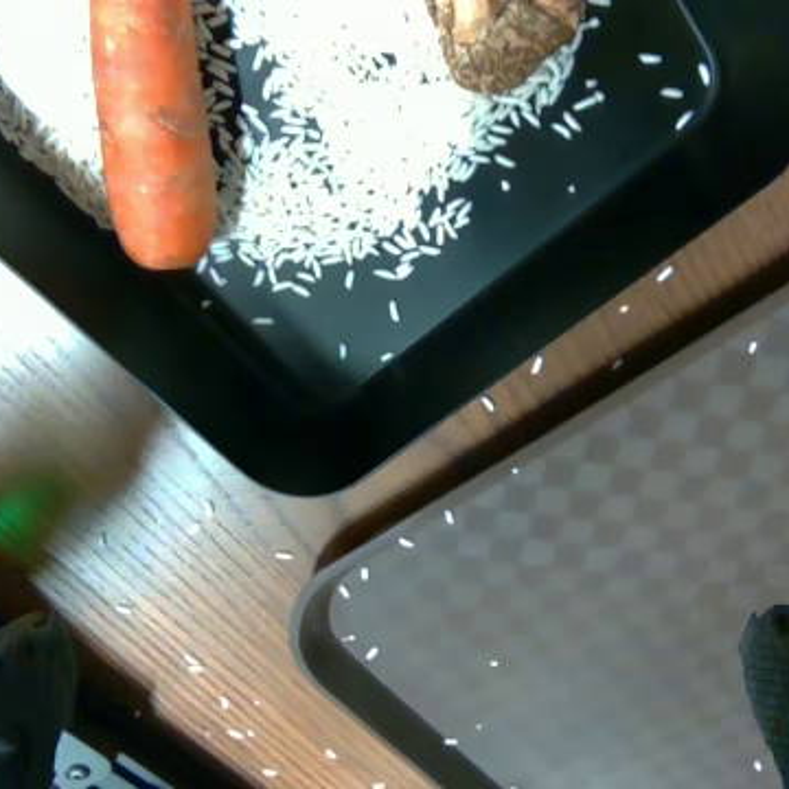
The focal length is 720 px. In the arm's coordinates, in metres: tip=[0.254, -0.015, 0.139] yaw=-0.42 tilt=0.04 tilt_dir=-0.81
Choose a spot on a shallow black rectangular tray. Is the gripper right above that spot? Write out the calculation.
Shallow black rectangular tray: at (296, 439)
Spot straight below the gripper: (391, 291)
Error right in the image: about -0.031 m
Error up in the image: about -0.047 m
Image right, in the arm's axes = (cos(yaw), sin(yaw)) = (cos(-0.42), sin(-0.42)) = (0.913, -0.408)
Image up, in the arm's axes = (-sin(yaw), cos(yaw)) = (0.408, 0.913)
Move = error right * image right + error up * image up = -0.031 * (0.913, -0.408) + (-0.047) * (0.408, 0.913) = (-0.047, -0.030) m
New position = tip + move = (0.254, -0.015) + (-0.047, -0.030) = (0.207, -0.045) m
Length of the move = sqrt((-0.047)^2 + (-0.030)^2) = 0.056 m
Lined up (within 0.02 m)? 0.056 >= 0.02, so no
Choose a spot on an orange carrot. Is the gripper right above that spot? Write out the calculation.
Orange carrot: at (154, 132)
Spot straight below the gripper: (391, 291)
Error right in the image: about -0.060 m
Error up in the image: about 0.050 m
Image right, in the arm's axes = (cos(yaw), sin(yaw)) = (cos(-0.42), sin(-0.42)) = (0.913, -0.408)
Image up, in the arm's axes = (-sin(yaw), cos(yaw)) = (0.408, 0.913)
Move = error right * image right + error up * image up = -0.060 * (0.913, -0.408) + 0.050 * (0.408, 0.913) = (-0.034, 0.070) m
New position = tip + move = (0.254, -0.015) + (-0.034, 0.070) = (0.220, 0.055) m
Length of the move = sqrt((-0.034)^2 + 0.070^2) = 0.078 m
Lined up (within 0.02 m)? 0.078 >= 0.02, so no
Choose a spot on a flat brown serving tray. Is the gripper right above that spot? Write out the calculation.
Flat brown serving tray: at (757, 439)
Spot straight below the gripper: (391, 291)
Error right in the image: about 0.131 m
Error up in the image: about -0.055 m
Image right, in the arm's axes = (cos(yaw), sin(yaw)) = (cos(-0.42), sin(-0.42)) = (0.913, -0.408)
Image up, in the arm's axes = (-sin(yaw), cos(yaw)) = (0.408, 0.913)
Move = error right * image right + error up * image up = 0.131 * (0.913, -0.408) + (-0.055) * (0.408, 0.913) = (0.097, -0.104) m
New position = tip + move = (0.254, -0.015) + (0.097, -0.104) = (0.351, -0.119) m
Length of the move = sqrt(0.097^2 + (-0.104)^2) = 0.142 m
Lined up (within 0.02 m)? 0.142 >= 0.02, so no
